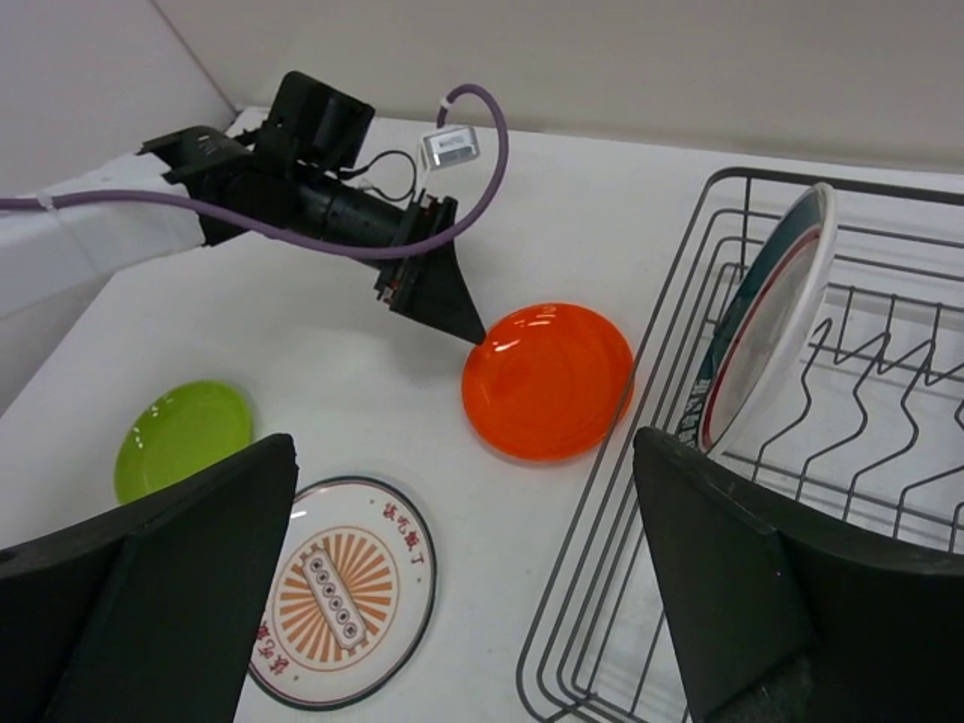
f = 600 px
the orange plate at column 544, row 380 along-axis offset from the jaw tips: 0.25 m
tool tip to the rack at column 859, row 440: 0.40 m
the orange plate at column 544, row 380 left or right of hand: right
